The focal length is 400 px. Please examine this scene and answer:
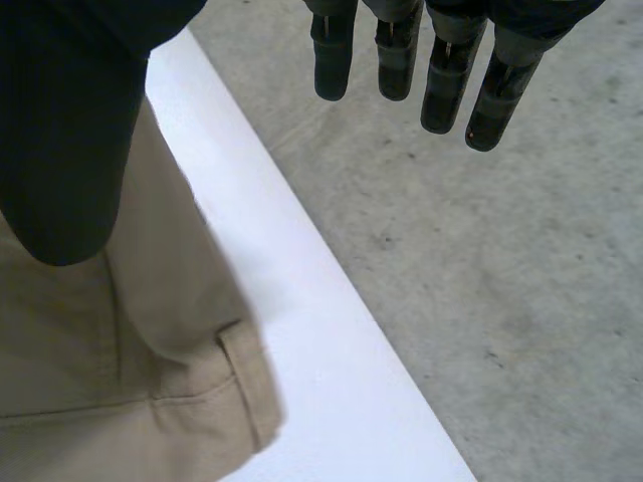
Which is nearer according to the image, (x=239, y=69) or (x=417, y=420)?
(x=417, y=420)

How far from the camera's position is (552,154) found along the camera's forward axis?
1.580 feet

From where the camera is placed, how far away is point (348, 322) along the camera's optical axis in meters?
0.470

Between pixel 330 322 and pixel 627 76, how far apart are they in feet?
1.460

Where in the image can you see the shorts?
(100, 382)

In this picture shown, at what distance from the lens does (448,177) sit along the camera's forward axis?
20.51 inches

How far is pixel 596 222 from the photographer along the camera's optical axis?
0.470 metres

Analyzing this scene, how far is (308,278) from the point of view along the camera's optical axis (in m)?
0.457

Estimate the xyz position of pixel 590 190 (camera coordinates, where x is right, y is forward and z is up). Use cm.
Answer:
(32.7, 47.1, 5.7)

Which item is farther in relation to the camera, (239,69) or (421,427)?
(239,69)

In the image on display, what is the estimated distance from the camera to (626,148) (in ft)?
1.500

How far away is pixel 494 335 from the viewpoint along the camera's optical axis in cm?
51.1

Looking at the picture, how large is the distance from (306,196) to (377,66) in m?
0.205

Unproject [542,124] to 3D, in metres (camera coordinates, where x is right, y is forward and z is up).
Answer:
(0.276, 0.484, 0.140)

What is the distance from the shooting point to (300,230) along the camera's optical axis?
20.58 inches

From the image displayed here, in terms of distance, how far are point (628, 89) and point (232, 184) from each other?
0.469 meters

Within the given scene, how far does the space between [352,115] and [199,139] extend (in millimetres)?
223
